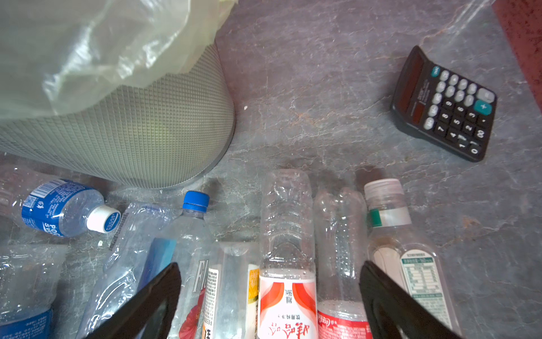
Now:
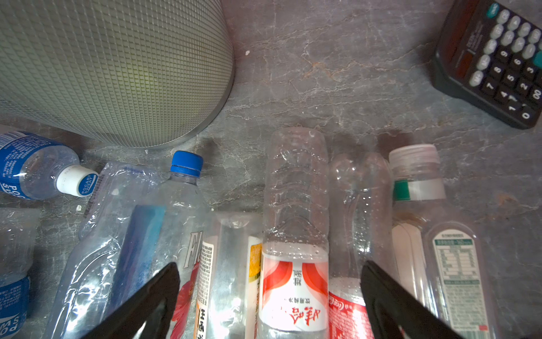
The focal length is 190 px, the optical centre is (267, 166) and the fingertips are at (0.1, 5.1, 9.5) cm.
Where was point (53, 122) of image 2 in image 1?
[86, 170]
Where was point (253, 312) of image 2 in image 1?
[253, 332]
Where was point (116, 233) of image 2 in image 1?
[135, 263]
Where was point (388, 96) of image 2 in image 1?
[362, 138]
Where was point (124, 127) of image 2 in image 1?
[147, 174]
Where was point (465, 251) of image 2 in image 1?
[428, 268]
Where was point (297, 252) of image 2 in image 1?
[287, 274]
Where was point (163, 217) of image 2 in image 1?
[174, 248]
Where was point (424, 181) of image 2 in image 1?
[394, 209]
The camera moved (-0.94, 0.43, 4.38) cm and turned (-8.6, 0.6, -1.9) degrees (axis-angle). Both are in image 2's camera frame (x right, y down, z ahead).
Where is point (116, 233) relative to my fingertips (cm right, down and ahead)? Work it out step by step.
In image 1: (135, 263)
Lens distortion: small
Corrected for the turn = (135, 263) rotated by (8.6, -0.6, 1.9) degrees = (138, 226)
Shift in x = 138 - 116 = 22 px
Pixels from centre = 138 - 267 = -129 px
Depth = (focal length * move right - pixels from centre * move ahead) / shift = (190 * (-0.94) - (-129) * 4.38) / 22 = (-178.6 - (-565.02)) / 22 = 386.42 / 22 = 17.6 cm
Right of the camera: about -14.0 cm
Down from the camera: about 5.8 cm
From the fingertips = (right, down, depth) - fingertips = (-14.0, 5.8, 17.6) - (0.1, 5.1, 9.5) = (-14.1, 0.7, 8.1) cm
If I closed now, would that point be between the fingertips? no
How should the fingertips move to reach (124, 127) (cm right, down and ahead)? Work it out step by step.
In image 1: (147, 174)
Lens distortion: small
Corrected for the turn = (147, 174) rotated by (8.6, -0.6, 1.9) degrees = (144, 141)
Shift in x = 144 - 124 = 20 px
Pixels from centre = 144 - 267 = -123 px
Depth = (focal length * move right - pixels from centre * move ahead) / shift = (190 * (-0.94) - (-123) * 4.38) / 20 = (-178.6 - (-538.74)) / 20 = 360.14 / 20 = 18.0 cm
Right of the camera: about -13.6 cm
Down from the camera: about -3.4 cm
From the fingertips = (right, down, depth) - fingertips = (-13.6, -3.4, 18.0) - (0.1, 5.1, 9.5) = (-13.7, -8.5, 8.5) cm
If I closed now, would that point be between the fingertips? no
